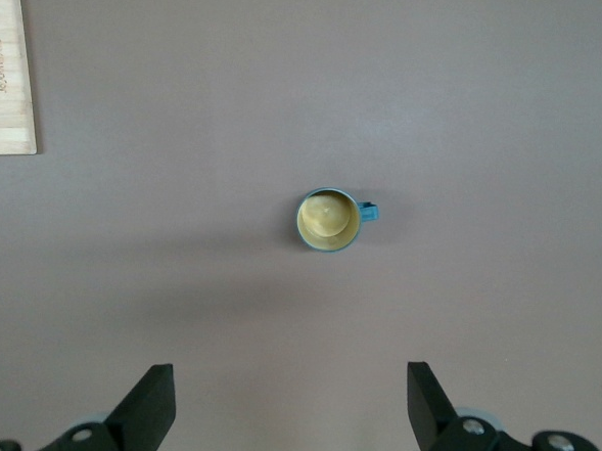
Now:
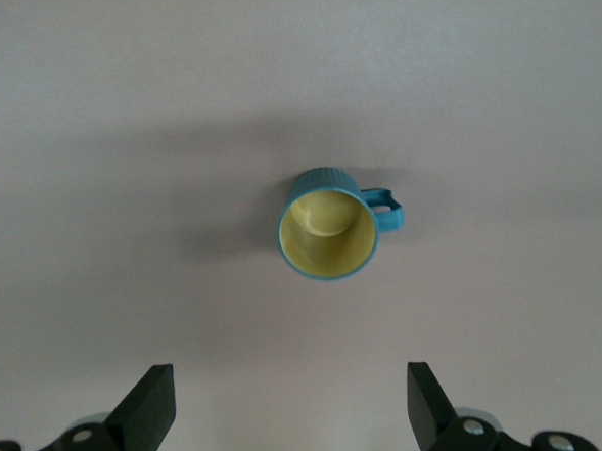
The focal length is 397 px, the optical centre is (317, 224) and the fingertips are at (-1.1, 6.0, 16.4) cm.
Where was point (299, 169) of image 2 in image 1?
[308, 188]
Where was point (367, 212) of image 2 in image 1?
[354, 206]
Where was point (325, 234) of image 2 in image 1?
[325, 235]
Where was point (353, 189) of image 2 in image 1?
[345, 192]
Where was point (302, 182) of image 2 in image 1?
[310, 193]
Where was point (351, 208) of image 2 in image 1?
[344, 212]
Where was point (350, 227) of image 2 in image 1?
[343, 229]
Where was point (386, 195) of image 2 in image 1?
[368, 204]
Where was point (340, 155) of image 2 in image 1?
[337, 179]
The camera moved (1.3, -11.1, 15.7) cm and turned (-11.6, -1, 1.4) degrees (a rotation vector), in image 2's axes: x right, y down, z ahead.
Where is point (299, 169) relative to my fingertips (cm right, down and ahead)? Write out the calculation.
In image 1: (308, 188)
Lens distortion: small
Without the rotation = (308, 188) rotated by (11.6, 1, -1.4) degrees = (313, 104)
Disparity in y = 104 − 169 = -65 px
Pixels from centre = 104 − 224 = -120 px
Depth = (focal length × move down − pixels from centre × move ahead) ÷ disparity = (397 × (-11.1) − (-120) × 15.7) ÷ (-65) = (-4406.7 − (-1884)) ÷ (-65) = -2522.7 ÷ (-65) = 38.8 cm
Right of the camera = (x − centre x) × depth ÷ focal length = (299 − 317) × 38.8 ÷ 397 = -1.8 cm
Down from the camera = (y − centre y) × depth ÷ focal length = (169 − 224) × 38.8 ÷ 397 = -5.4 cm
From the fingertips = (right, down, depth) − fingertips = (-1.8, -5.4, 38.8) − (-1.1, 6.0, 16.4) = (-0.7, -11.4, 22.4) cm
Would closing now pinch that exact spot? no
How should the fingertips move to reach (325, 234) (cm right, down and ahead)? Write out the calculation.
In image 1: (325, 235)
Lens distortion: small
Without the rotation = (325, 235) rotated by (11.6, 1, -1.4) degrees = (331, 154)
Disparity in y = 154 − 234 = -80 px
Pixels from centre = 154 − 224 = -70 px
Depth = (focal length × move down − pixels from centre × move ahead) ÷ disparity = (397 × (-11.1) − (-70) × 15.7) ÷ (-80) = (-4406.7 − (-1099)) ÷ (-80) = -3307.7 ÷ (-80) = 41.3 cm
Right of the camera = (x − centre x) × depth ÷ focal length = (325 − 317) × 41.3 ÷ 397 = 0.8 cm
Down from the camera = (y − centre y) × depth ÷ focal length = (234 − 224) × 41.3 ÷ 397 = 1.0 cm
From the fingertips = (right, down, depth) − fingertips = (0.8, 1.0, 41.3) − (-1.1, 6.0, 16.4) = (1.9, -5.0, 24.9) cm
Would closing now pinch that exact spot? no
